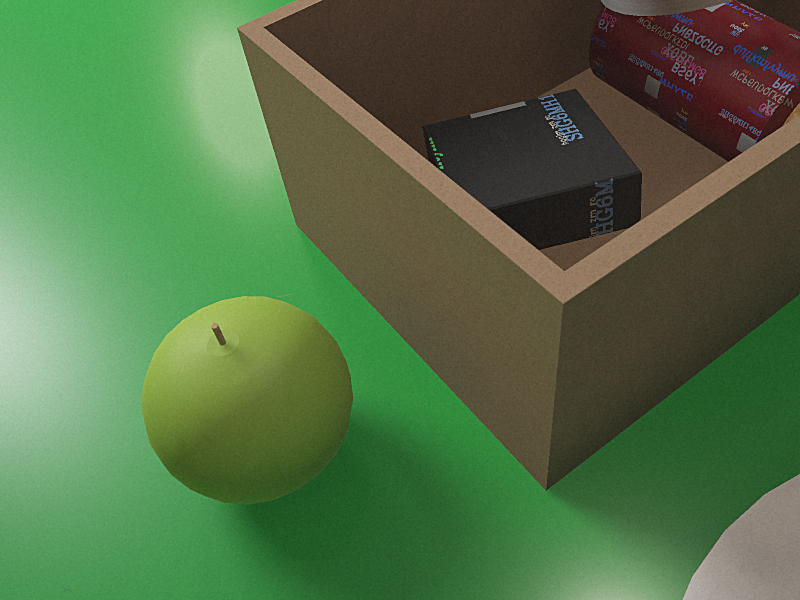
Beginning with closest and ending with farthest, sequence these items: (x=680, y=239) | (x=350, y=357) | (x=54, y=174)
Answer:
(x=680, y=239), (x=350, y=357), (x=54, y=174)

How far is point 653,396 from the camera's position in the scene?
0.314 meters

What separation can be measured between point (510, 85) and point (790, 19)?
0.163 metres

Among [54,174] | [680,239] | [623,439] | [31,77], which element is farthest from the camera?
[31,77]

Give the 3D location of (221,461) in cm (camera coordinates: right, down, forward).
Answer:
(-6.3, 5.7, 26.7)

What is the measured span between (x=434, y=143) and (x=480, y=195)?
0.051 m

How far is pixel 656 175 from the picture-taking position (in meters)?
0.408

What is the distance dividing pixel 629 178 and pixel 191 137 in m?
0.288

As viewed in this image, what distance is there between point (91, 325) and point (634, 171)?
27.3 cm

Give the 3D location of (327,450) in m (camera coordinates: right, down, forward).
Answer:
(-0.027, 0.057, 0.287)

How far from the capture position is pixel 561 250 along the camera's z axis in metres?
0.381

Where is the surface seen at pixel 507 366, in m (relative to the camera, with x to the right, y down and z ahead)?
(0.038, 0.024, 0.271)

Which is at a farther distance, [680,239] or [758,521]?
[758,521]

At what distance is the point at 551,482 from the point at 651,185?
182 millimetres

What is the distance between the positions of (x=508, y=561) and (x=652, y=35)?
0.256m

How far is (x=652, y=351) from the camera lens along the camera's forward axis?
280 mm

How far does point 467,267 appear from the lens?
0.255 m

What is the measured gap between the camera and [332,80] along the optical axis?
0.362 metres

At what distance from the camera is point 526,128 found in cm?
34.4

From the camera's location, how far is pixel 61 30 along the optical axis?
58.2 cm

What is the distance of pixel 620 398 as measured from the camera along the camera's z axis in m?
0.291

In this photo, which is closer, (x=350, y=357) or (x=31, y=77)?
(x=350, y=357)
